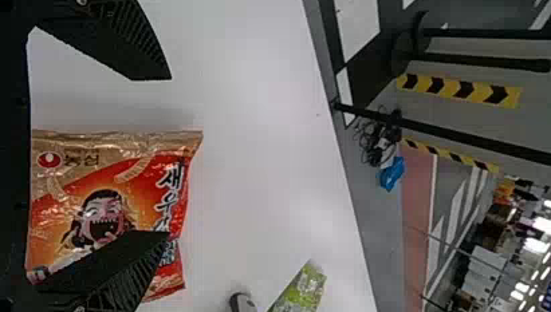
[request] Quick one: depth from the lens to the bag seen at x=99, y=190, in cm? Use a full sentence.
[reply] The camera is separated from the bag seen at x=99, y=190 by 30.0cm.
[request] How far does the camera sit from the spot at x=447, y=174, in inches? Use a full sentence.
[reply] Seen from the camera, the spot at x=447, y=174 lies at a depth of 175.2in.
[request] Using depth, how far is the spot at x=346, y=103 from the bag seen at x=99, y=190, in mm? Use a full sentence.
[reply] The spot at x=346, y=103 and the bag seen at x=99, y=190 sit about 1822mm from each other.
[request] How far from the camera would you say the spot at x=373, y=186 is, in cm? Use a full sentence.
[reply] The spot at x=373, y=186 is at a depth of 269.1cm.
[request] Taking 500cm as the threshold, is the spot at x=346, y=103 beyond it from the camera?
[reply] nope
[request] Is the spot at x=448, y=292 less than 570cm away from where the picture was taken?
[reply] nope
